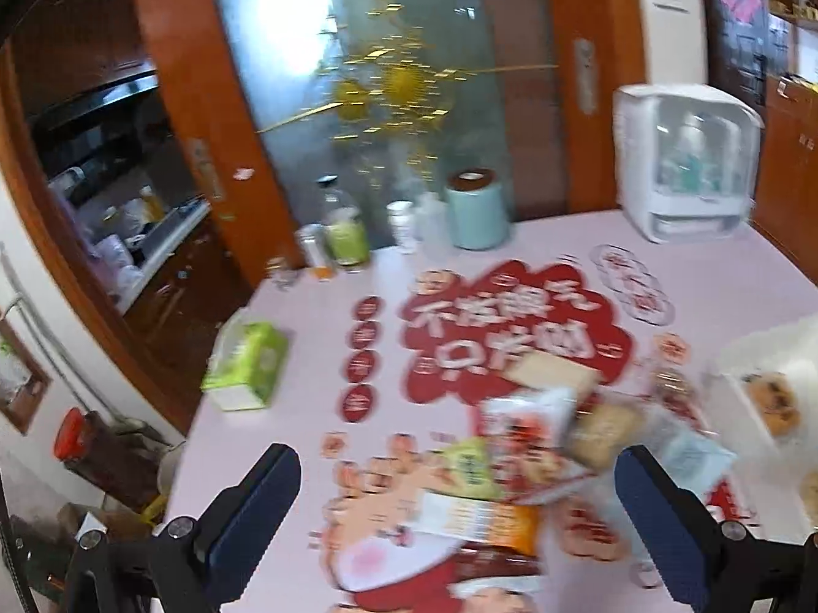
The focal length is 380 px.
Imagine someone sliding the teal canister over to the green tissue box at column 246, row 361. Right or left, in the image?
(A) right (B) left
(B)
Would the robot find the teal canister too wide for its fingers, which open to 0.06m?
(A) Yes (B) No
(A)
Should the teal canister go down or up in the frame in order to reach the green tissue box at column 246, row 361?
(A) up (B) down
(B)
